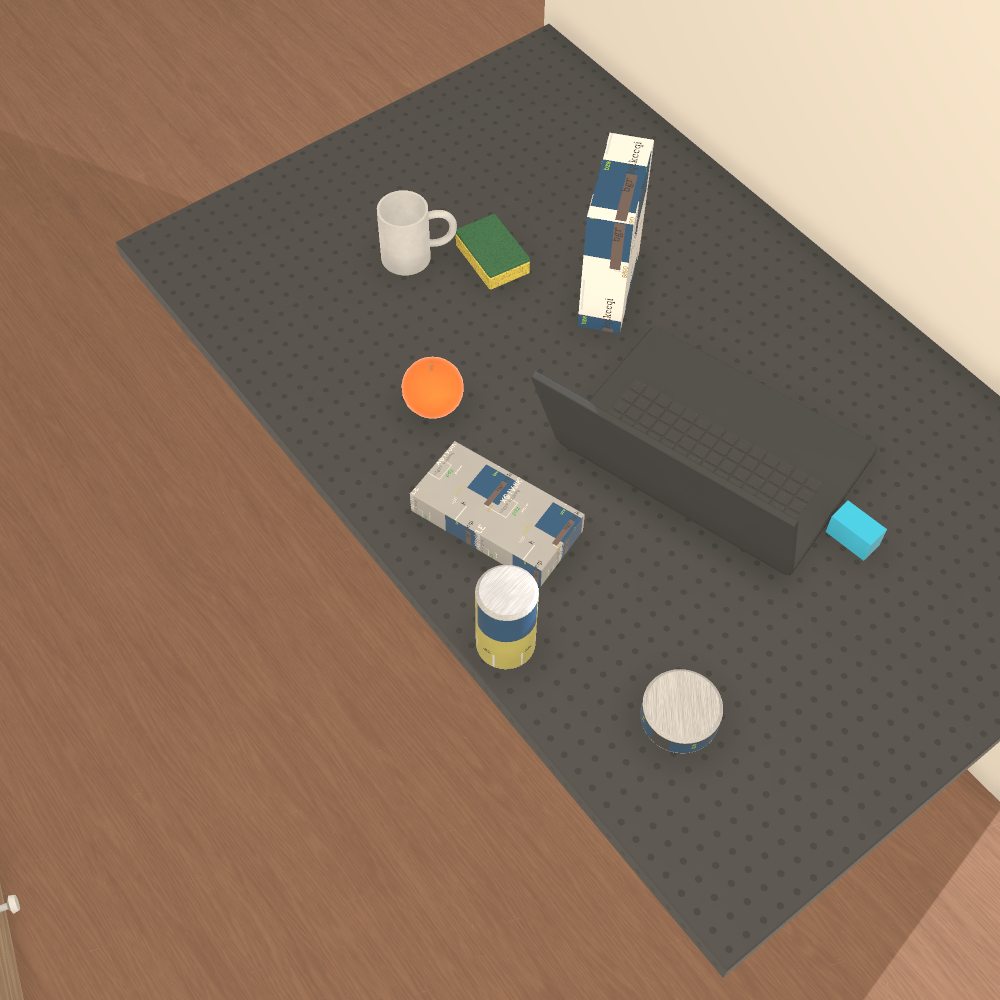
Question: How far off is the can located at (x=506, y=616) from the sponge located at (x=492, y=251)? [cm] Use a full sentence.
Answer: The segment joining the sponge located at (x=492, y=251) and the can located at (x=506, y=616) has a length of 60 cm.

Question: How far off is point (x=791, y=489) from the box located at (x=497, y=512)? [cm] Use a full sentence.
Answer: The segment joining the box located at (x=497, y=512) and point (x=791, y=489) has a length of 35 cm.

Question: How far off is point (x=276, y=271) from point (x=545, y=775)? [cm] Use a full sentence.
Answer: The segment joining point (x=545, y=775) and point (x=276, y=271) has a length of 94 cm.

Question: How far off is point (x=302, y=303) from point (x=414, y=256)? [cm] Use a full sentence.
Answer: The segment joining point (x=414, y=256) and point (x=302, y=303) has a length of 16 cm.

